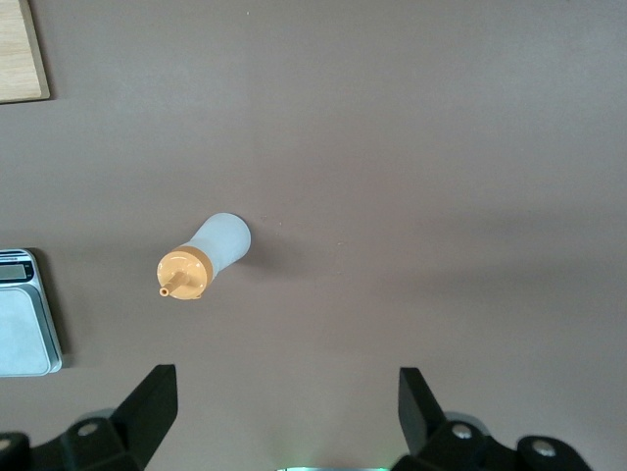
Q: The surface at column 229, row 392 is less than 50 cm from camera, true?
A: No.
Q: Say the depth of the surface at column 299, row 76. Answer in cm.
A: 47.8 cm.
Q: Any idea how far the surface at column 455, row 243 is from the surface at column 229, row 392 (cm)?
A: 41.6 cm.
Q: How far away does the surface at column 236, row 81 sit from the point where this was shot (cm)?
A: 48.5 cm.
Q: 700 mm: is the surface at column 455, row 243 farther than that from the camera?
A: No.
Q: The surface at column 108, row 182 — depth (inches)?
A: 20.9 in.
